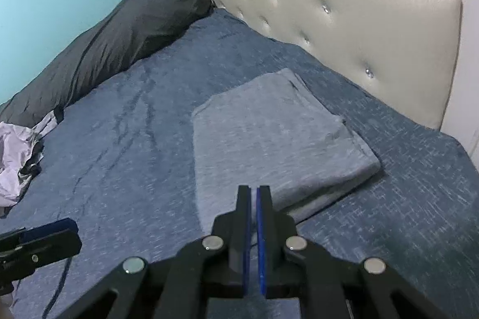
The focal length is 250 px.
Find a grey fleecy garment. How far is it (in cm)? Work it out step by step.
Location: (266, 131)
Edges: (195, 183), (344, 121)
Span in pixels = √((344 - 195)² + (183 - 121)²) = 161 px
Physical span ≈ 22.2 cm
Distance from the camera = focal length × physical span / span in pixels = 250 × 22.2 / 161 = 34.5 cm
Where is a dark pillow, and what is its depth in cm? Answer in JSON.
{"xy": [161, 10], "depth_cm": 84.3}
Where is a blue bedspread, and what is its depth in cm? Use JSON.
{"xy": [117, 165], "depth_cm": 50.8}
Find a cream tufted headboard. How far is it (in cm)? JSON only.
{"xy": [380, 24], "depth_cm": 30.4}
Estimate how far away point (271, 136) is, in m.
0.36
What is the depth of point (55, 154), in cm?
64.5
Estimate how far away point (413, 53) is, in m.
0.28
